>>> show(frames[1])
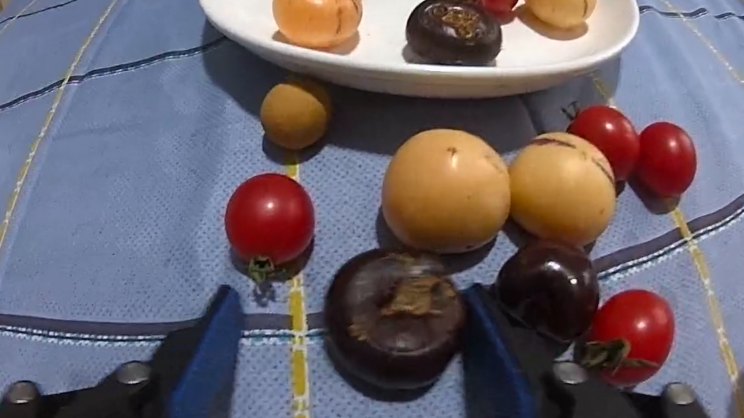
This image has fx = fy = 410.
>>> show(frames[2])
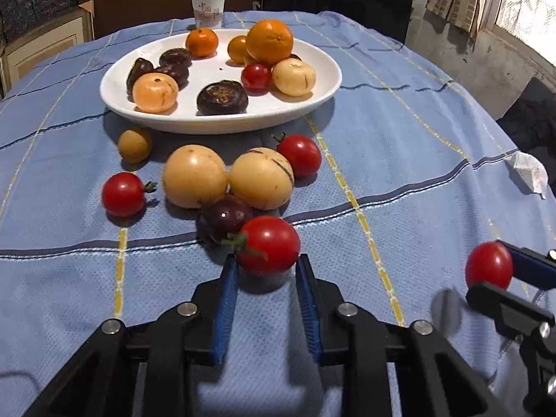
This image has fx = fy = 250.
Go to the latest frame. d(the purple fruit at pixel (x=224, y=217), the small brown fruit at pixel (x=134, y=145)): 0.10m
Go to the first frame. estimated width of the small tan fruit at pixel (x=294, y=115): 0.03m
